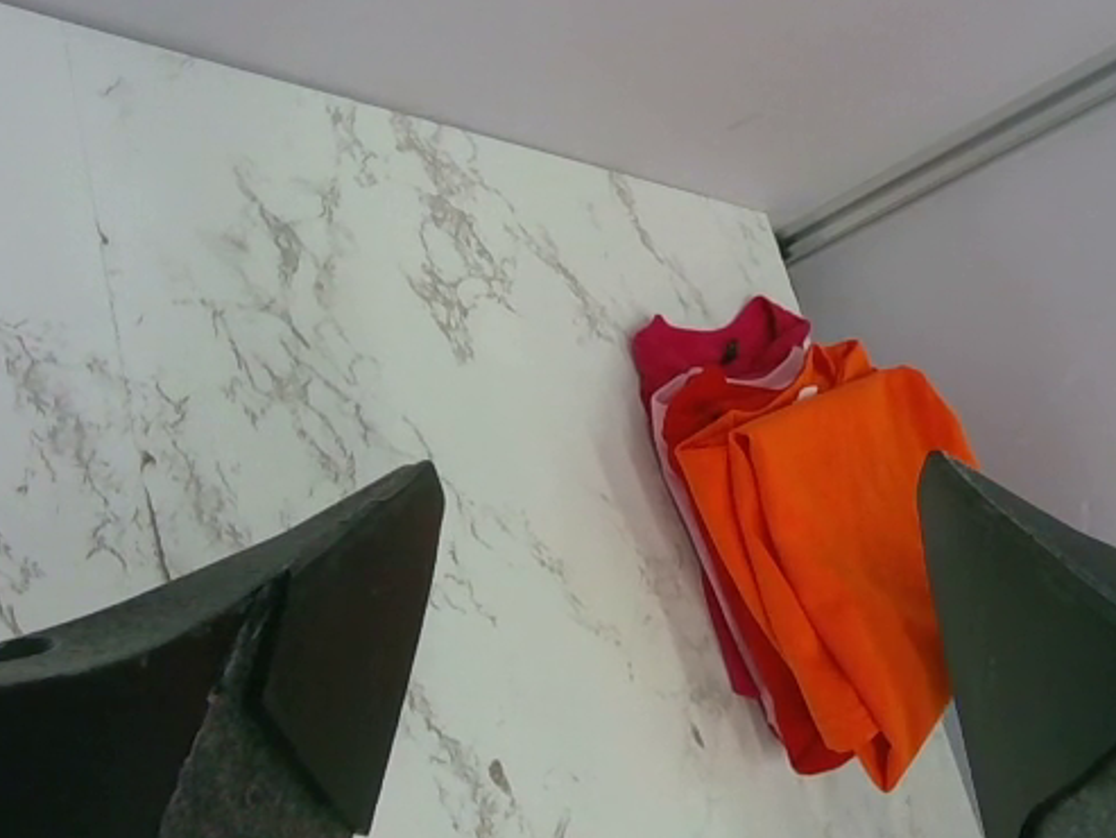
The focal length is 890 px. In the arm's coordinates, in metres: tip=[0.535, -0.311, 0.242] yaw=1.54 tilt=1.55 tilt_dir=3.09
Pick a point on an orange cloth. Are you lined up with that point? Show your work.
Orange cloth: at (804, 483)
Going straight down, the gripper lands at: (136, 735)
Error right in the picture ≈ 0.248 m
Error up in the picture ≈ 0.164 m
Picture right, in the arm's axes = (cos(yaw), sin(yaw)) = (cos(1.54), sin(1.54)) = (0.031, 1.000)
Picture up, in the arm's axes = (-sin(yaw), cos(yaw)) = (-1.000, 0.031)
Move = error right · picture right + error up · picture up = 0.248 · (0.031, 1.000) + 0.164 · (-1.000, 0.031) = (-0.156, 0.253) m
Target = tip + move = (0.535, -0.311) + (-0.156, 0.253) = (0.379, -0.058) m
Distance to move = √((-0.156)² + 0.253²) = 0.297 m
Lined up (within 0.02 m)? 0.297 ≥ 0.02, so no
